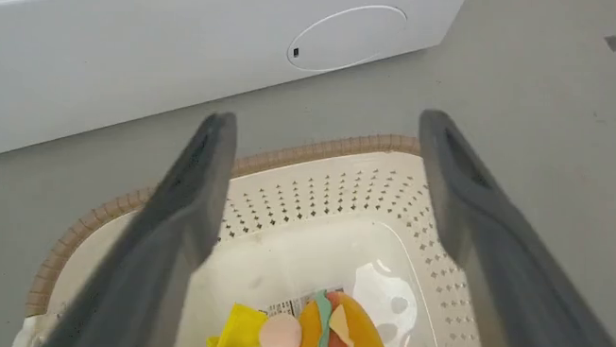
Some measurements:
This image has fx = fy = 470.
What's the camera-distance offset of the point at <27, 191> beyond the point at <265, 46>, in mm? Digits only. Answer: 93
Camera-wise, the point at <90, 2> or the point at <73, 46>, which is closer? Answer: point at <90, 2>
Say how far the point at <265, 46> is from the point at <4, 8>. Report lengths in mm. Digits only. Answer: 184
Which is further off, the point at <4, 8> or the point at <77, 92>? Answer: point at <77, 92>
How far do you reckon the point at <73, 46> is from the point at <77, 92>, in mm? Digits only. Answer: 73
Quick one: depth of the point at <456, 63>, in mm? Digits only. Answer: 504
